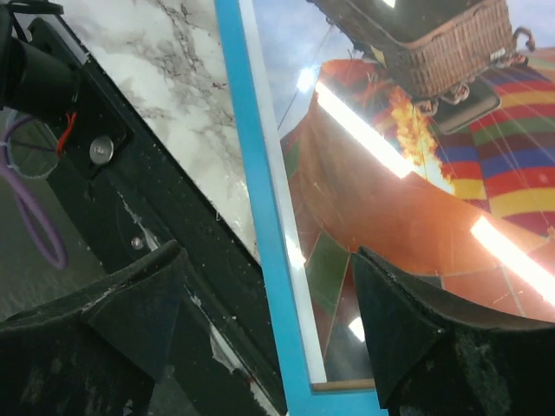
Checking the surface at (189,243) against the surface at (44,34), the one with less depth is the surface at (189,243).
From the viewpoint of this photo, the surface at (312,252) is 25.9 cm away.
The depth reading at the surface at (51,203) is 36.0 cm.
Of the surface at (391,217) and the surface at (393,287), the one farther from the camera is the surface at (391,217).
